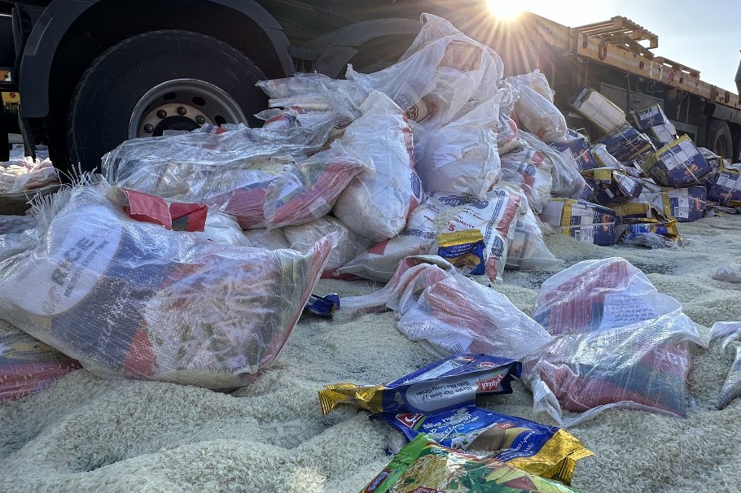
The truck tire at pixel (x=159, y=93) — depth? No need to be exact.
3.0 m
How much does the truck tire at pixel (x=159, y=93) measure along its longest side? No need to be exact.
1.0 m
